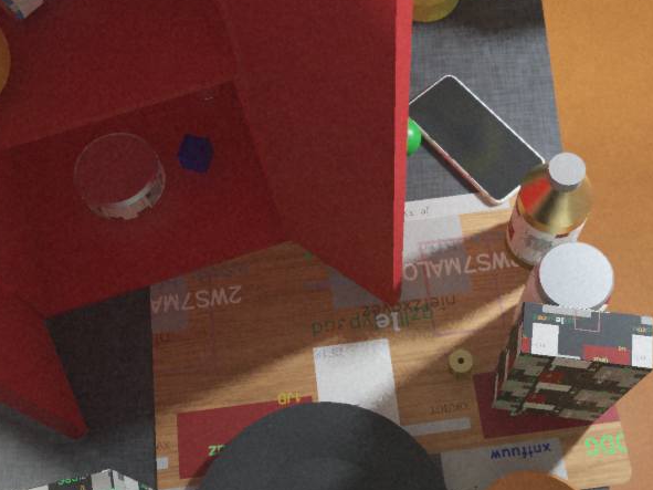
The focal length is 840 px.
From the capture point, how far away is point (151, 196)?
84.0 centimetres

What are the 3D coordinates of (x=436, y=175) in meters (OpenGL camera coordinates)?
(0.113, 0.071, -0.858)

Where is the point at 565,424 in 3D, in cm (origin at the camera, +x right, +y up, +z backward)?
(21.7, -16.2, -74.7)

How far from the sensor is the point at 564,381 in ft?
2.102

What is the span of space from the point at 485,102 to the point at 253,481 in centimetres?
45.6

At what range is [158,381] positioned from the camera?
79.0cm

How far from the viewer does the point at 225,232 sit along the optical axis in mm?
840

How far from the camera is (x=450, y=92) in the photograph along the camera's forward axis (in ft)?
2.905

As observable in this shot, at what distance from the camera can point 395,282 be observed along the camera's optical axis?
74.3 cm

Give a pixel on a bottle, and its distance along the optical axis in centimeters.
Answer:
[548, 208], 70.6 centimeters

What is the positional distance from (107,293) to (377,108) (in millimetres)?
427

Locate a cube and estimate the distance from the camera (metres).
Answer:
(196, 153), 0.849 metres

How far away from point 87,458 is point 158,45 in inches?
15.38

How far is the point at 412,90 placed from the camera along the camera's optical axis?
2.956 ft

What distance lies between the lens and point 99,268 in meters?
0.835

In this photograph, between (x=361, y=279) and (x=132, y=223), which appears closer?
(x=361, y=279)

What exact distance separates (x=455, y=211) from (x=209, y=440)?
327 millimetres

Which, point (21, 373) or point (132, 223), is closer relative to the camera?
point (21, 373)
